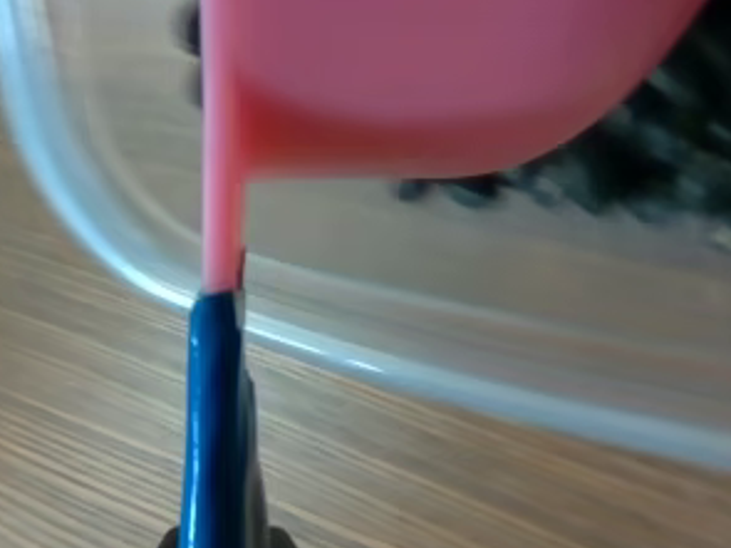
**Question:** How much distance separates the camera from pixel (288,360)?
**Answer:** Approx. 21.5 centimetres

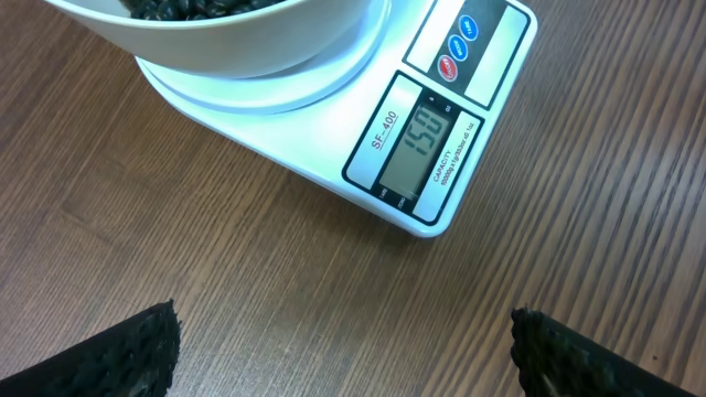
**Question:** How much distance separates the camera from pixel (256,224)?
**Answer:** Approx. 19.8 centimetres

